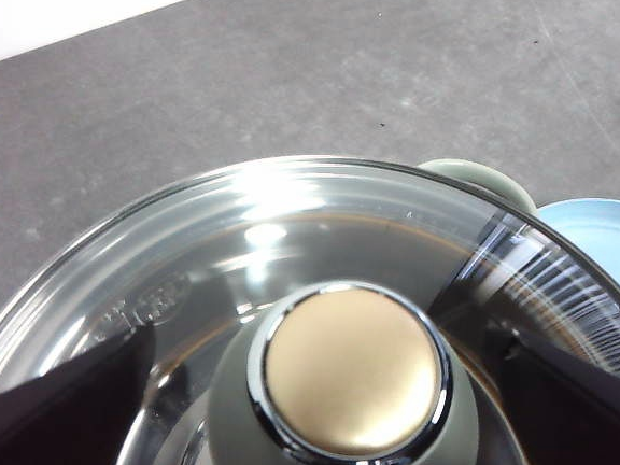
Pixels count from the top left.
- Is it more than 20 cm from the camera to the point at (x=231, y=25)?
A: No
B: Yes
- B
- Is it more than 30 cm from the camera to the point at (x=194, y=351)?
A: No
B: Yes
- A
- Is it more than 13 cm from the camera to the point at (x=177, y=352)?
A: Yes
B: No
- A
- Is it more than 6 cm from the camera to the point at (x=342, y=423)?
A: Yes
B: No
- A
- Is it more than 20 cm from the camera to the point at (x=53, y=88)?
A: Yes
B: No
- A
